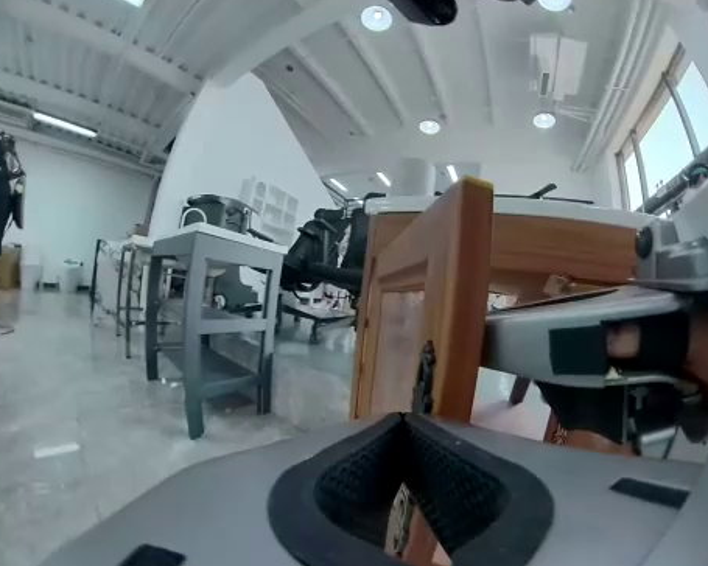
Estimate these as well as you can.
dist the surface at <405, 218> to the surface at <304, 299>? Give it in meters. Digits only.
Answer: 1.54
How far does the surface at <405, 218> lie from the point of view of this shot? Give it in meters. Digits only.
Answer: 0.34
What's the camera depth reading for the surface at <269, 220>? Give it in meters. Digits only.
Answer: 3.69
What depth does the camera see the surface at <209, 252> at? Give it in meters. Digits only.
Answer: 0.76
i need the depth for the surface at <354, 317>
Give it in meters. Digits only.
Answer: 1.53
